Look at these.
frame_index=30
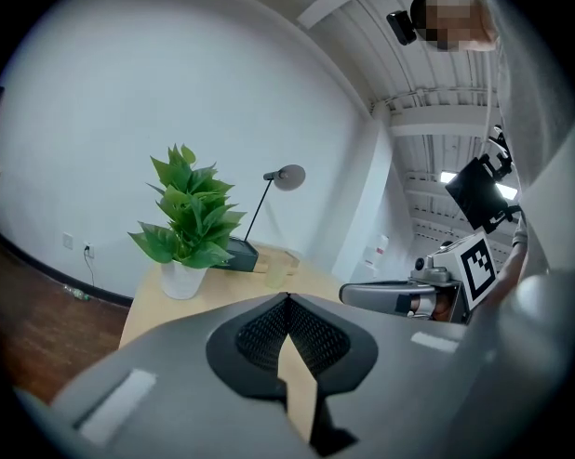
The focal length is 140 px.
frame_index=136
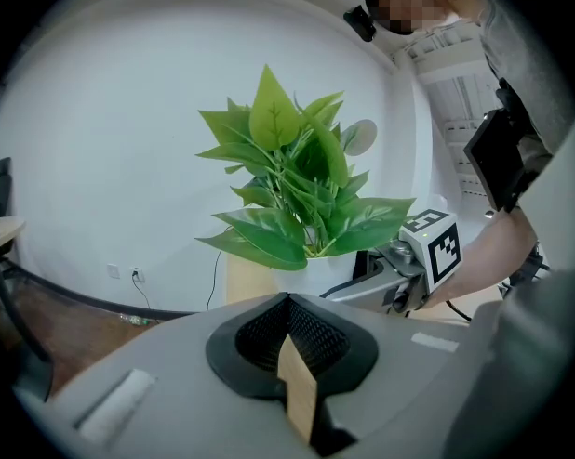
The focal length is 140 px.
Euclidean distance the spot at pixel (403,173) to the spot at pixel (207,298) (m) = 1.726
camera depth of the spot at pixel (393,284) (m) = 0.108
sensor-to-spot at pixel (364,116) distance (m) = 0.812
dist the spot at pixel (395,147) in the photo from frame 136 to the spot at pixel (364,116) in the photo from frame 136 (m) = 0.418
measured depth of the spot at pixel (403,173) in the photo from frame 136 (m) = 0.938
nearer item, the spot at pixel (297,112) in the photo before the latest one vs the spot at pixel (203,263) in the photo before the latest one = spot at pixel (203,263) in the photo before the latest one
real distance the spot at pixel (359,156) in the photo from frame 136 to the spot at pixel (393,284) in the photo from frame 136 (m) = 1.054
